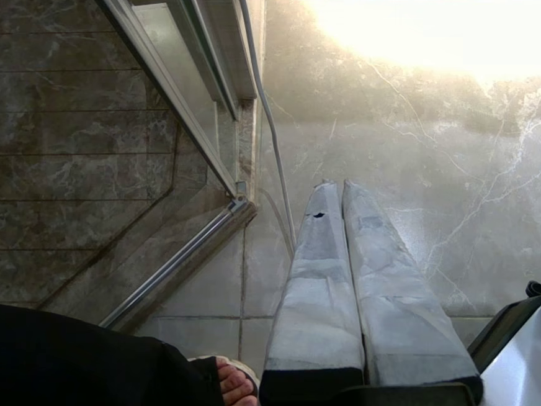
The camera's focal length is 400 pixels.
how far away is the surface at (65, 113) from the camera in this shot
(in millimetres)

Somewhere near 642 millimetres.

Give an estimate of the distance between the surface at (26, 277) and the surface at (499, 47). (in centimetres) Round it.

Roughly 80 centimetres in a straight line.

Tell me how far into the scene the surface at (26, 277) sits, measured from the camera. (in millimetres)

About 568 millimetres from the camera.

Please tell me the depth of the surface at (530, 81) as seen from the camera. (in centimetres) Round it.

62 centimetres.

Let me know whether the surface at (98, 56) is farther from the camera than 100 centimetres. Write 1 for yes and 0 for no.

0

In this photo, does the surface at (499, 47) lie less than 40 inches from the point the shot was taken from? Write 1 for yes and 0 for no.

1

